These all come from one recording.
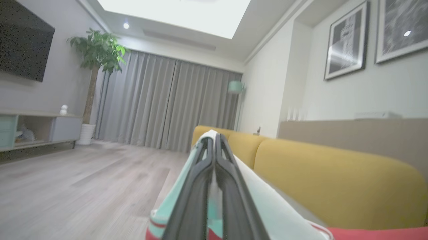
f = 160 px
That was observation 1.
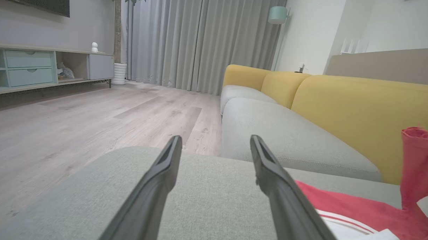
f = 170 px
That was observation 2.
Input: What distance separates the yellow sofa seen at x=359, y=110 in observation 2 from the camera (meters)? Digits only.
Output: 0.83
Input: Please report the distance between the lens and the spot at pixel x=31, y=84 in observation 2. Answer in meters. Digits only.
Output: 1.44
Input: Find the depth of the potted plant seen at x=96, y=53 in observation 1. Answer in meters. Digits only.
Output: 2.50
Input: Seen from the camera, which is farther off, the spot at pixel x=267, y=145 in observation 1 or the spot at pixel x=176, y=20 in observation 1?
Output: spot at pixel x=176, y=20 in observation 1
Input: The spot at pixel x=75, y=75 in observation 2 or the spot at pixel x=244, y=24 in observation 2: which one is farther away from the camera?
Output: spot at pixel x=244, y=24 in observation 2
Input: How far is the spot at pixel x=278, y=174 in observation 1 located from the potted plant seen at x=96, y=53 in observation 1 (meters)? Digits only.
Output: 3.05
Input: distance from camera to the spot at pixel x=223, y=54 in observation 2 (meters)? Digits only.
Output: 3.51
